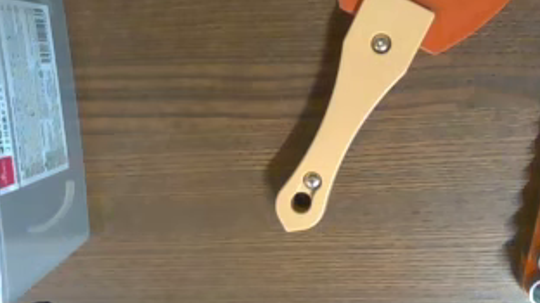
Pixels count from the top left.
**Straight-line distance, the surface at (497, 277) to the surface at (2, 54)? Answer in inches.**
10.2 in.

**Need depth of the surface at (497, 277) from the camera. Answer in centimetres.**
28.9 cm.

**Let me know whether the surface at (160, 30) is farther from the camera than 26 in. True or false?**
False.

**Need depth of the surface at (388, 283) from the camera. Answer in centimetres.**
30.1 cm.

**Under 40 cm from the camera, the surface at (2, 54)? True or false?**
True.

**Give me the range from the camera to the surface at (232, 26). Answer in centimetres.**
29.4 cm.

